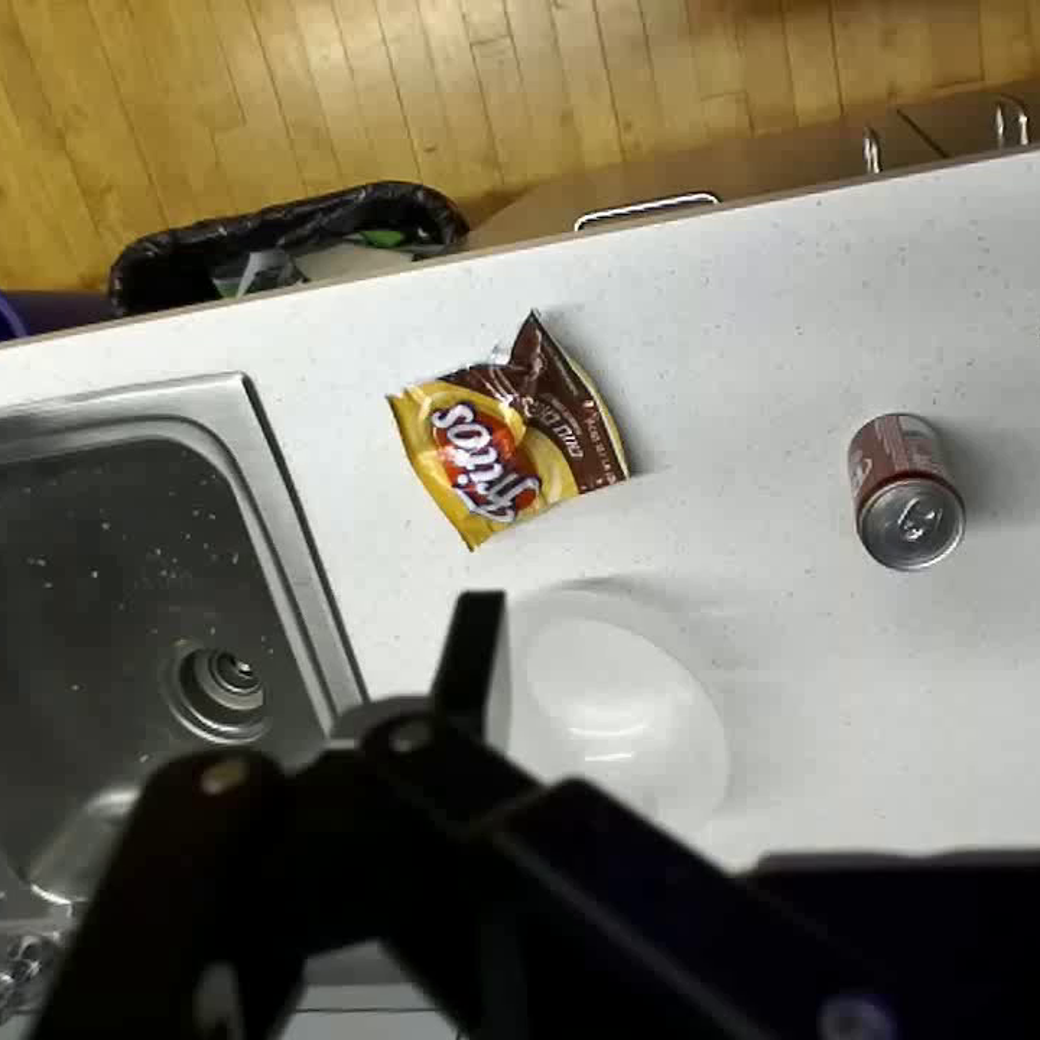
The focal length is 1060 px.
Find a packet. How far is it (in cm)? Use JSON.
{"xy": [510, 438], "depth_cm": 65.5}
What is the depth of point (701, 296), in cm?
63.0
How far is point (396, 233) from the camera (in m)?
1.098
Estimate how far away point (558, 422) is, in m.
0.654
